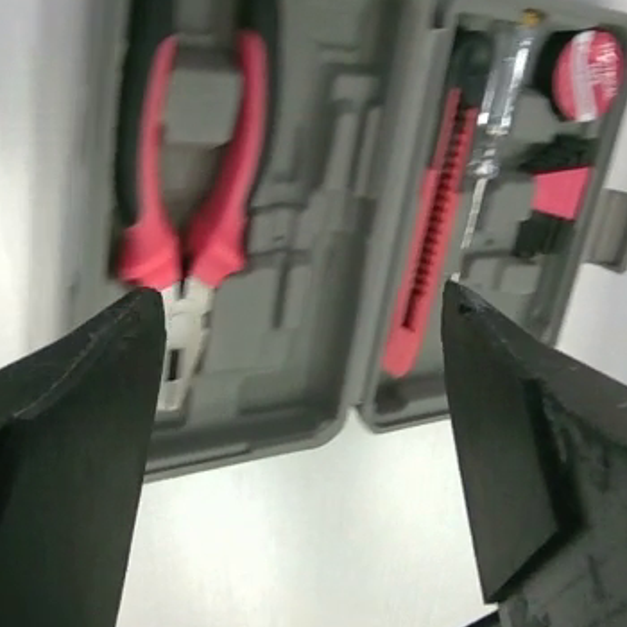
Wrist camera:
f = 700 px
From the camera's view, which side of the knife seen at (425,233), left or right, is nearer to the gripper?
left

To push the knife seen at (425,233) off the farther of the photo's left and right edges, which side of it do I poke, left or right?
right

